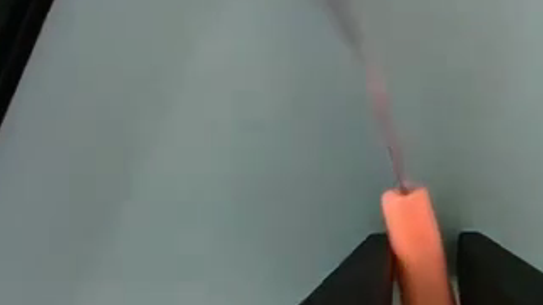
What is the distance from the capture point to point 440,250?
0.303 ft

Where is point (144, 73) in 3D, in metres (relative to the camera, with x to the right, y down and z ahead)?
(-0.022, -0.014, 0.103)

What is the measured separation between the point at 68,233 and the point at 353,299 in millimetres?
59

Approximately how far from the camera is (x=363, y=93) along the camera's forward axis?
0.319 ft

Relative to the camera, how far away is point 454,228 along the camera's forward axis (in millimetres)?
97

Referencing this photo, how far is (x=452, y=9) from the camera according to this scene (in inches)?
3.69

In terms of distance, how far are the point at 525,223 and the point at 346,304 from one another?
44mm

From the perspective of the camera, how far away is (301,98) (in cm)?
9.9

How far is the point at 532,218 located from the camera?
0.10m

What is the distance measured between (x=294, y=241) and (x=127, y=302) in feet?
0.11

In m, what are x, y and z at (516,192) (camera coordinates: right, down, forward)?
(0.045, 0.007, 0.095)

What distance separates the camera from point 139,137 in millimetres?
104

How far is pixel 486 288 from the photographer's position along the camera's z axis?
8.0cm

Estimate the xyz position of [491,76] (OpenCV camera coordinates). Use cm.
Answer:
(4.0, -1.4, 9.4)

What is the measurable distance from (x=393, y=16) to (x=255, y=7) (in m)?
0.03

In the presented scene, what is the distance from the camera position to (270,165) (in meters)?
0.10

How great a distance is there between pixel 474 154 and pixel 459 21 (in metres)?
0.02

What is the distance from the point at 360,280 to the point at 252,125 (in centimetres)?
3.6
